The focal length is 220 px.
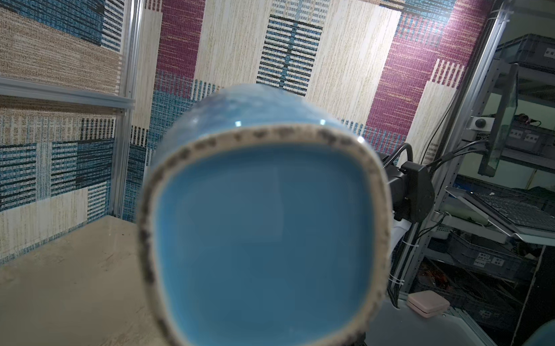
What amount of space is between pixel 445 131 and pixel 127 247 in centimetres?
100.1

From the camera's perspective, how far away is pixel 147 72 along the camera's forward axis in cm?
72.8

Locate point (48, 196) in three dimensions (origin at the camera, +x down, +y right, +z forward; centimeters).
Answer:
(5.9, -61.3, 58.5)

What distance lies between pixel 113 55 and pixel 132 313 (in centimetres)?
67.3

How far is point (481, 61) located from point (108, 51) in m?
1.058

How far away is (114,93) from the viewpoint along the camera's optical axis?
0.704m

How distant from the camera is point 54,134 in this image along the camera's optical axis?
1.845ft

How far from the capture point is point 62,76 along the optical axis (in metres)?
0.540

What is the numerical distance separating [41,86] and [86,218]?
427mm

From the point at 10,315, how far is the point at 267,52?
80.0 cm

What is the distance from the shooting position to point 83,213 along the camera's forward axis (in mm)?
702

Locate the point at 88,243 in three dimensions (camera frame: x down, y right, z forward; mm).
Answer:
(187, -534, 621)

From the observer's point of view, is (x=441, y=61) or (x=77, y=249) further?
(x=441, y=61)

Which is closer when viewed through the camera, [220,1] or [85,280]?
[85,280]

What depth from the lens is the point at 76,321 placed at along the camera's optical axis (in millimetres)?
423

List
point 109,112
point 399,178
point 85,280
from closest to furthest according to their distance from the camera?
point 399,178 → point 85,280 → point 109,112

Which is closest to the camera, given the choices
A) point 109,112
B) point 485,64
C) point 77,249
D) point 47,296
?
point 47,296

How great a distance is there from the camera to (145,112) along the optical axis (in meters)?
0.754

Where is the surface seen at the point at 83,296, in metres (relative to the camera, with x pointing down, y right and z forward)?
(0.250, -0.416, 0.472)

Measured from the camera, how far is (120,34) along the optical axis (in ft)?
2.206

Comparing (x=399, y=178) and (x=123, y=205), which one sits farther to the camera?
(x=123, y=205)

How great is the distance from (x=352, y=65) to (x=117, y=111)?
765 millimetres

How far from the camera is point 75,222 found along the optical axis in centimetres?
68.2
